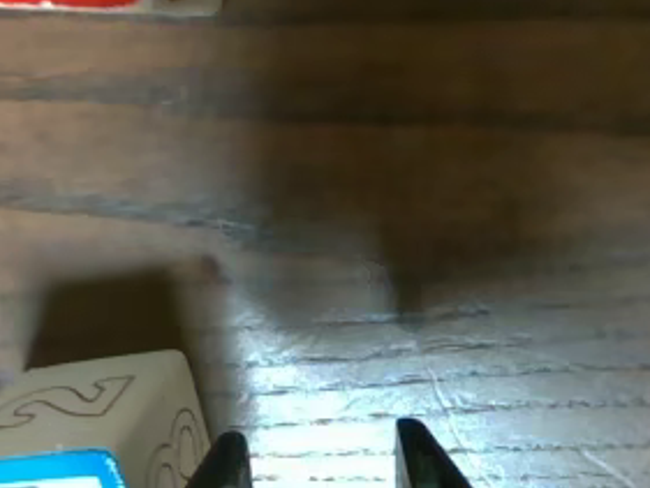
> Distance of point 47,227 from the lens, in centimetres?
11.8 cm
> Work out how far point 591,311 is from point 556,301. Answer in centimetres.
0.5 cm
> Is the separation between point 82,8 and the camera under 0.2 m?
yes
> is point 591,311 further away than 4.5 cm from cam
yes
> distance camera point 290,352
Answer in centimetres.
11.9 cm
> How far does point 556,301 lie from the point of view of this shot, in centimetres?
11.1 cm
